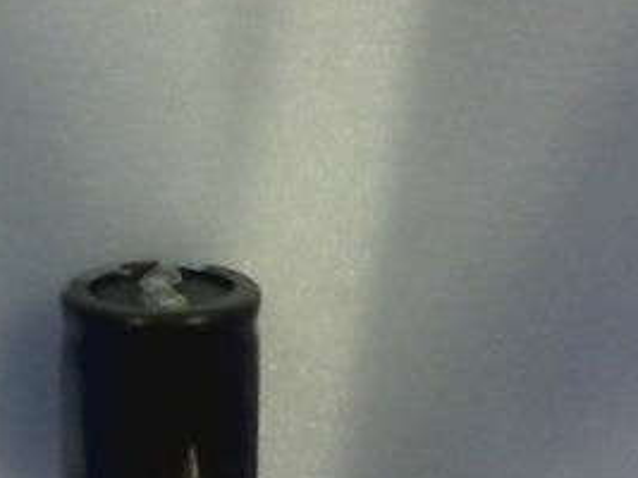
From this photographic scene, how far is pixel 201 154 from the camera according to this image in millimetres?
181

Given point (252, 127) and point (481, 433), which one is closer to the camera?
point (252, 127)

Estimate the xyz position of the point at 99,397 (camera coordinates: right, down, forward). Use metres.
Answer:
(-0.032, 0.023, 0.159)

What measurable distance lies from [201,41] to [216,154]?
0.019m

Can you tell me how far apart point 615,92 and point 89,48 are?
0.284ft

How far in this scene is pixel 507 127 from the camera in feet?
0.616

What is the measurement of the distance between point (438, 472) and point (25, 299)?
7.9 cm

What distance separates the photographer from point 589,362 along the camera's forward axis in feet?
0.663

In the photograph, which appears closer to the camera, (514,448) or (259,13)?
(259,13)

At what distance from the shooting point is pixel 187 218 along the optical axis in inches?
7.22

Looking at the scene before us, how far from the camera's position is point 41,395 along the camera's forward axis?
18.8 centimetres

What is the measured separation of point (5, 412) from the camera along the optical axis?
0.617 ft

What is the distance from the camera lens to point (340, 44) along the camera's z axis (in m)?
0.179

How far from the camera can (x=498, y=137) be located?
188 mm

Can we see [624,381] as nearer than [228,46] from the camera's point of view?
No

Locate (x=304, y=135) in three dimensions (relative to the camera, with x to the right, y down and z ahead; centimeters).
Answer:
(-0.2, -1.7, 18.3)

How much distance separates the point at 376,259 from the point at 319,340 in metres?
0.017

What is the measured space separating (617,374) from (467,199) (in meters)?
0.043

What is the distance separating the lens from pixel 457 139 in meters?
0.187

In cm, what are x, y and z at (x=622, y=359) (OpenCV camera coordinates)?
(5.2, 2.1, 20.3)
